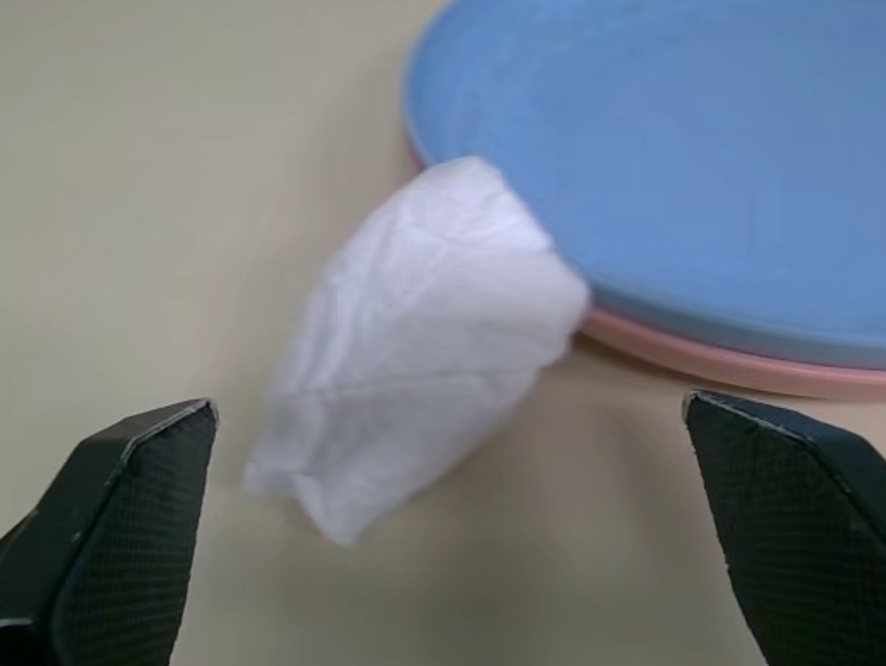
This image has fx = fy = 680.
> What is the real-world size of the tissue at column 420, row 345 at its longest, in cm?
around 7.2 centimetres
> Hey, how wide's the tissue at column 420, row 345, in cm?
Somewhere near 4.2 centimetres.
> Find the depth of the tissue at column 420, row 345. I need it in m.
It's about 0.118 metres away.
